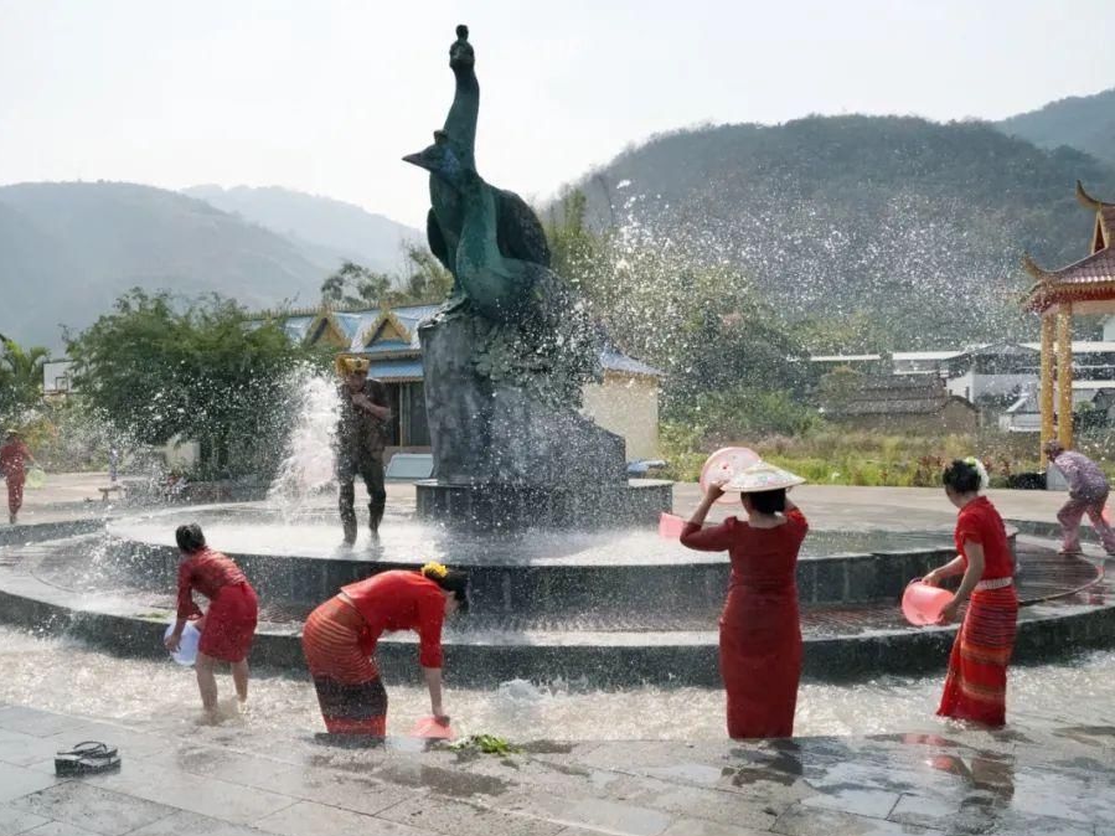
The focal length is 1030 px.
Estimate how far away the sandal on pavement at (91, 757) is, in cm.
384.6
